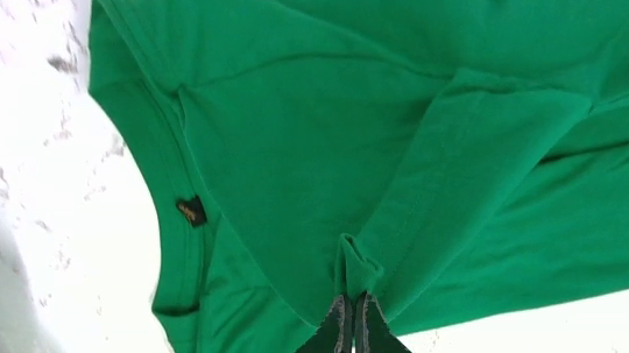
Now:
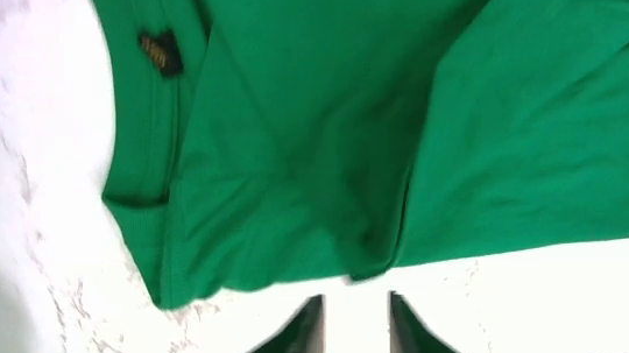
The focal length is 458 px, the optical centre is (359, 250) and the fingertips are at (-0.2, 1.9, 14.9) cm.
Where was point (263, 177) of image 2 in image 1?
[266, 289]
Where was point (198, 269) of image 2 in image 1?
out of view
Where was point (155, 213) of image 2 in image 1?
[189, 318]
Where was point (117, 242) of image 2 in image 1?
[163, 340]
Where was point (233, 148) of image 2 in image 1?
[243, 271]
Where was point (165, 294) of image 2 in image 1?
out of view
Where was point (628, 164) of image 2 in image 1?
[543, 250]
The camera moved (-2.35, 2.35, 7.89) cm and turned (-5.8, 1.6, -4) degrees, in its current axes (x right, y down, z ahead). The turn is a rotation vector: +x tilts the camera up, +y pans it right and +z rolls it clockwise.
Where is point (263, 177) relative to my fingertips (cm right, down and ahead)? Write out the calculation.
Match in image 1: (266, 289)
Lens distortion: small
Corrected for the turn = (266, 289) rotated by (5.8, -1.6, 4) degrees = (252, 236)
Shift in y = 236 - 177 = 59 px
Pixels from centre = 236 - 250 = -14 px
Depth = (focal length · move down - pixels from centre · move ahead) / shift = (458 · 2.35 - (-14) · 7.89) / 59 = (1076.3 - (-110.46)) / 59 = 1186.76 / 59 = 20.1 cm
Right of the camera = (x - centre x) · depth / focal length = (263 - 359) · 20.1 / 458 = -4.2 cm
Down from the camera = (y - centre y) · depth / focal length = (177 - 250) · 20.1 / 458 = -3.2 cm
From the fingertips = (right, down, depth) - fingertips = (-4.2, -3.2, 20.1) - (-0.2, 1.9, 14.9) = (-4.0, -5.1, 5.2) cm
Would closing now pinch that exact spot? no
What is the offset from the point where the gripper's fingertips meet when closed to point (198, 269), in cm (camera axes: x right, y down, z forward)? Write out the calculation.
Match in image 1: out of view, so can't triangulate
Depth by eye ≈ 21.7 cm
Right of the camera = (x - centre x) · depth / focal length = (198 - 359) · 21.7 / 458 = -7.6 cm
Down from the camera = (y - centre y) · depth / focal length = (269 - 250) · 21.7 / 458 = 0.9 cm
From the fingertips = (right, down, depth) - fingertips = (-7.6, 0.9, 21.7) - (-0.2, 1.9, 14.9) = (-7.4, -1.0, 6.8) cm
Would closing now pinch that exact spot? no
